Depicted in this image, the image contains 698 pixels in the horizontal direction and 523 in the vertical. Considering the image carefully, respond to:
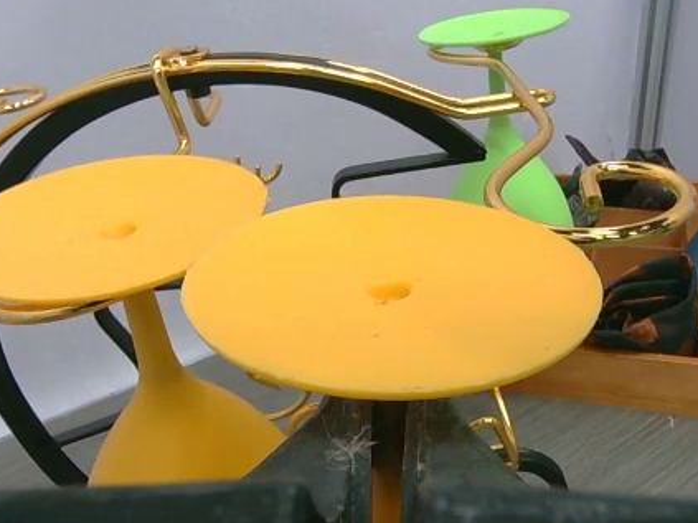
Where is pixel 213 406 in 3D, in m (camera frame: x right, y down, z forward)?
(-0.039, 0.042, 0.187)

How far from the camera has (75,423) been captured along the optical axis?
530 mm

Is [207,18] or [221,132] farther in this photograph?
[221,132]

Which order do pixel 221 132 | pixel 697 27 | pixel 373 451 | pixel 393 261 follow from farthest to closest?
pixel 697 27, pixel 221 132, pixel 393 261, pixel 373 451

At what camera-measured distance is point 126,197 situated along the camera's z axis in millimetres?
173

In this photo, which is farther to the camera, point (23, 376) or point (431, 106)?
point (23, 376)

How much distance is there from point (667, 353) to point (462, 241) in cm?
37.4

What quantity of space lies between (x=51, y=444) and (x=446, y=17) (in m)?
0.505

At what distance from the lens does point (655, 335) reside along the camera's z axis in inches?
17.26

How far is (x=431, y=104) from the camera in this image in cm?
23.9

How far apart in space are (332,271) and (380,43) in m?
0.522

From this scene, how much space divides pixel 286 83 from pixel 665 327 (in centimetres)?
33.6

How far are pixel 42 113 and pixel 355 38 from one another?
1.283ft

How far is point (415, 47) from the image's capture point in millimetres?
624

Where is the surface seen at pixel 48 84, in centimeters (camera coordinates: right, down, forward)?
(-21.3, -12.5, 48.3)

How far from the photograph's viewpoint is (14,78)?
470 mm

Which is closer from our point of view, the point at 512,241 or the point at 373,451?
the point at 373,451

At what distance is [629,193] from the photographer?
645mm

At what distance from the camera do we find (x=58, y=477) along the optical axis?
33.4 cm

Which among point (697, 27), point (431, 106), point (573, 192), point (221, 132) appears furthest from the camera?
point (697, 27)

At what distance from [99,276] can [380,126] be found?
517mm

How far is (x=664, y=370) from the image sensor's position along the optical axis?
1.416 feet

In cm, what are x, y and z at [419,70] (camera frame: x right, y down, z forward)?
(7.0, -18.4, 63.4)
